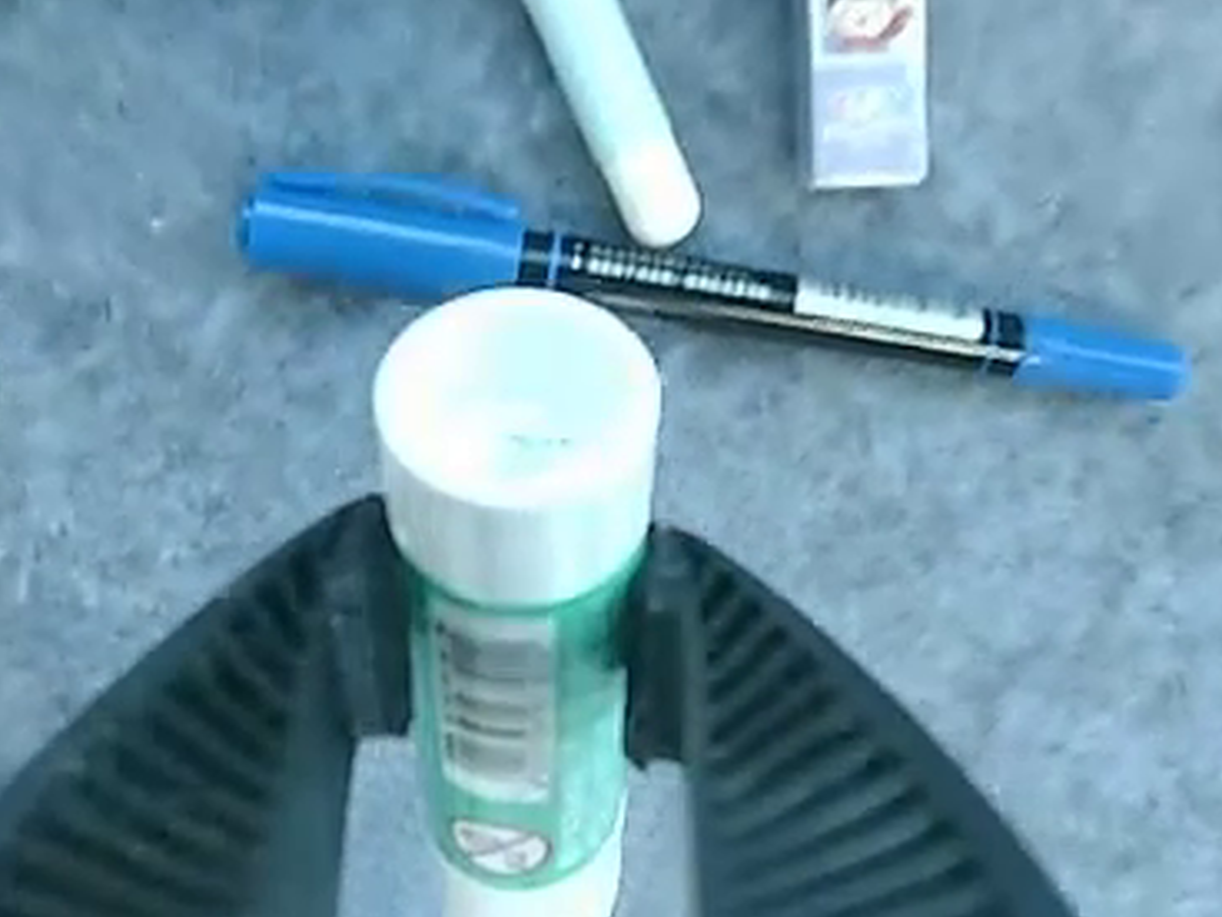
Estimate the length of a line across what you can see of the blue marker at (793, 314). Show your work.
Actual size ≈ 13.9 cm
Endpoints: (247, 202), (1178, 393)
Apparent size = √((1178 − 247)² + (393 − 202)²) = 950 px
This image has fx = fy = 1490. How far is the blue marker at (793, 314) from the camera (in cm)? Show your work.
Depth = focal length × actual size / apparent size = 1490 × 13.9 / 950 = 21.8 cm
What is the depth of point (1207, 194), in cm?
22.8
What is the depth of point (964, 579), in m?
0.232
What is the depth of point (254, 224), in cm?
21.0
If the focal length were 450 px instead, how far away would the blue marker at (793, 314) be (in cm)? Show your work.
Depth = focal length × actual size / apparent size = 450 × 13.9 / 950 = 6.6 cm
